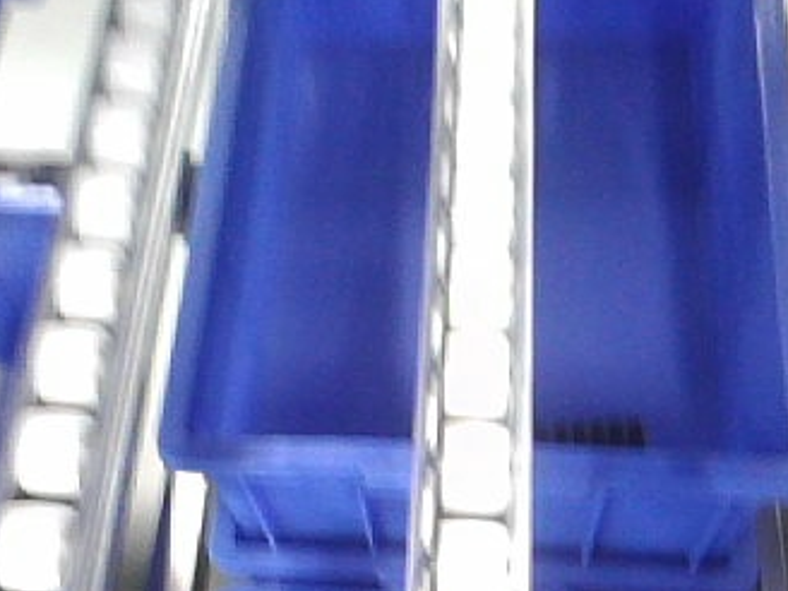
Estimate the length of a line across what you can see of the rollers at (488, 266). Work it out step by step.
Real size ≈ 3.7 cm
Endpoints: (432, 266), (530, 267)
Apparent size = √((530 − 432)² + (267 − 266)²) = 98 px
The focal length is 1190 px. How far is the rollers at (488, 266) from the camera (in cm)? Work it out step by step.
Distance = focal length × real size ÷ apparent size = 1190 × 3.7 ÷ 98 = 44.9 cm
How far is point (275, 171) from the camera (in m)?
0.92
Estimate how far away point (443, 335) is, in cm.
43.1
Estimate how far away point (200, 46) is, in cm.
54.9
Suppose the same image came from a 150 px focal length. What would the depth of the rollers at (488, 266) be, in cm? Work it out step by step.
Distance = focal length × real size ÷ apparent size = 150 × 3.7 ÷ 98 = 5.7 cm
